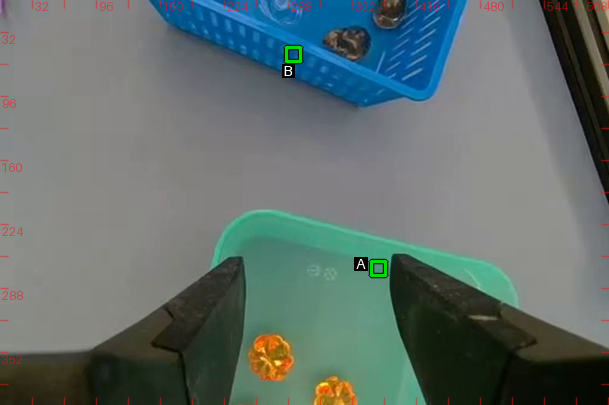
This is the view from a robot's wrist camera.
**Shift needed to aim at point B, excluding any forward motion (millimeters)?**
4 millimetres to the left, 63 millimetres up.

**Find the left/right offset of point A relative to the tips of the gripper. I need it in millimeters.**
45 millimetres to the right.

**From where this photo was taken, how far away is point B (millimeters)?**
179 millimetres.

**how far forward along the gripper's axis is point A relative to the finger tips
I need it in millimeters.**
98 millimetres.

